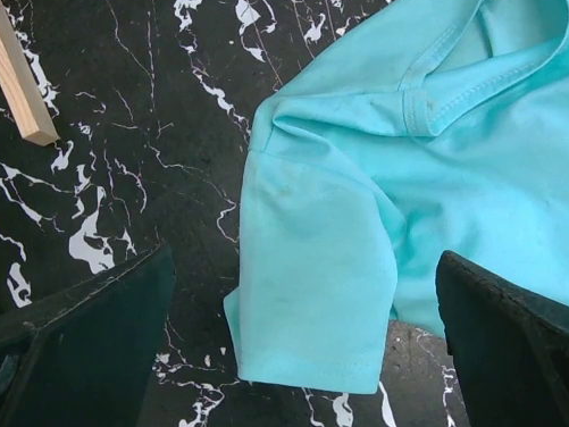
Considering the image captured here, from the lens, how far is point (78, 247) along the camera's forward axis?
11.72 inches

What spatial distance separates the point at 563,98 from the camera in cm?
25.9

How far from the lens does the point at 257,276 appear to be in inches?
10.20

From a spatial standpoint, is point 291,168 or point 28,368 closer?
point 28,368

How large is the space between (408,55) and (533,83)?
0.080m

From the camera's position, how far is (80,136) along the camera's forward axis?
30.2cm

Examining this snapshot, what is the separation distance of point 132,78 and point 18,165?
0.095 metres

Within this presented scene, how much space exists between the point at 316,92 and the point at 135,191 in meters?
0.134

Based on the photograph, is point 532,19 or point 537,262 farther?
point 532,19

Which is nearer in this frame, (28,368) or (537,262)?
(28,368)

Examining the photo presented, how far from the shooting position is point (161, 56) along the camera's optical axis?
0.303 meters

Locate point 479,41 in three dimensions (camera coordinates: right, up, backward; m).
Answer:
(0.130, 0.114, -0.285)

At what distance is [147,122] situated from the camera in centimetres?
30.1

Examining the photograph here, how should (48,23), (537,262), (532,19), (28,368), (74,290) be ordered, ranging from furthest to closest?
(48,23) → (532,19) → (537,262) → (74,290) → (28,368)

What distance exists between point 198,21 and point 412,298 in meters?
0.229

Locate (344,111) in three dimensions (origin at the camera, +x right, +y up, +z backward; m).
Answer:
(0.037, 0.062, -0.269)

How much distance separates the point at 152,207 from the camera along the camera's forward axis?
0.974 ft

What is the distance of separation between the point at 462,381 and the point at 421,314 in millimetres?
139

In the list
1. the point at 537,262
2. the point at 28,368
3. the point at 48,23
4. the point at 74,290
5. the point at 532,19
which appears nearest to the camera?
the point at 28,368

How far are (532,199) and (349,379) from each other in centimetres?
15.1

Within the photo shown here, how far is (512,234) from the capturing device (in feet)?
0.813

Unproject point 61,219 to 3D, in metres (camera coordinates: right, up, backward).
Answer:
(-0.146, -0.004, -0.299)

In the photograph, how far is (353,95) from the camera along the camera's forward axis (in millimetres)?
275
